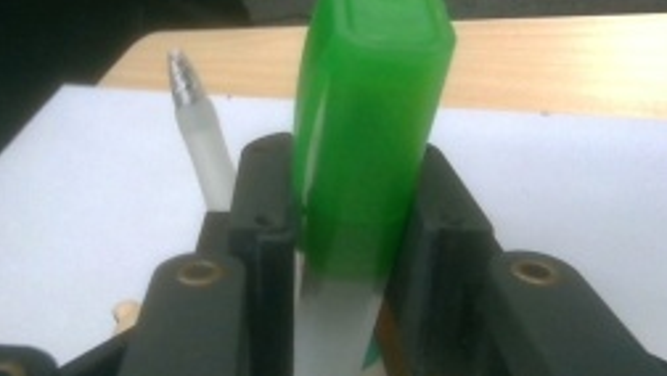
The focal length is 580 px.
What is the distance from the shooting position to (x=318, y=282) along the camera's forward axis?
0.286 feet

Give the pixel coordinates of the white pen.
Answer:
(199, 133)

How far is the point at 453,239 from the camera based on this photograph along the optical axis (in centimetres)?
7.6

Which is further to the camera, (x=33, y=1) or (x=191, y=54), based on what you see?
(x=33, y=1)

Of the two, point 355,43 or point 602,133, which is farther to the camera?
point 602,133

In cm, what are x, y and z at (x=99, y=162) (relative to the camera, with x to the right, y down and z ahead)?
(-16.2, -1.7, 38.6)

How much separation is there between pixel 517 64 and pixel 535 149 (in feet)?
0.283

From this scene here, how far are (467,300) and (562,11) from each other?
1415 millimetres

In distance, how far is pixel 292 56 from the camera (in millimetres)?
422

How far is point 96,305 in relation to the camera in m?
0.301

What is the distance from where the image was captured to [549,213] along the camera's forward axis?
0.246 metres

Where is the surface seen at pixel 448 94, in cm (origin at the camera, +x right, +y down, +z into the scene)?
(6.6, -5.5, 33.8)

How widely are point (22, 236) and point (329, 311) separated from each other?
13.38 inches

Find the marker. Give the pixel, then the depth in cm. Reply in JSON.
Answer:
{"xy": [369, 112], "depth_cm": 7.2}

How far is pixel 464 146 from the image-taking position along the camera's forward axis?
0.932 ft

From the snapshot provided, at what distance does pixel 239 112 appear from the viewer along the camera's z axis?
368 millimetres

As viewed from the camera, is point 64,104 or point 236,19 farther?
point 236,19

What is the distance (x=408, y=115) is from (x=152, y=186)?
30.1cm

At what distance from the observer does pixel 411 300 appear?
0.082 metres
